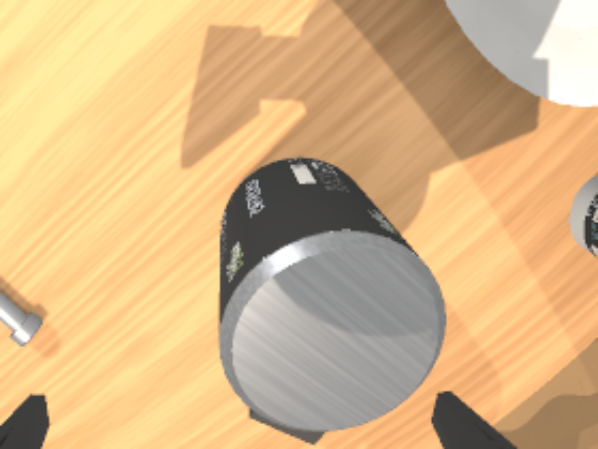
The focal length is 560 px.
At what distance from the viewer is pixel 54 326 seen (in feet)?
0.90

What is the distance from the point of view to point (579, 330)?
0.32 m

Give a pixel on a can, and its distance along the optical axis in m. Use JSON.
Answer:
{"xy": [321, 300], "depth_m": 0.164}

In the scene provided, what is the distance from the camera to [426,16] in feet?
0.81

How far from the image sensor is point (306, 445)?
320 mm

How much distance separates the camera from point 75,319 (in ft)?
0.90
